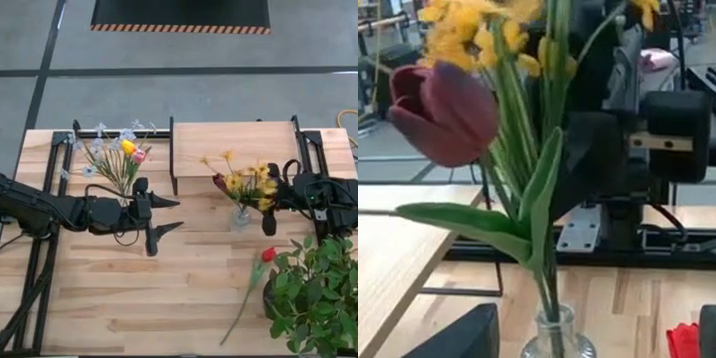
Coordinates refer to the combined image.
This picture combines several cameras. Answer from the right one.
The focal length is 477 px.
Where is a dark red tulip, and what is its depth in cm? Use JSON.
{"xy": [443, 113], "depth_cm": 21.4}
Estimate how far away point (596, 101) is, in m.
0.302
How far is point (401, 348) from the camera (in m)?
0.517
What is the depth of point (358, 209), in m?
0.486
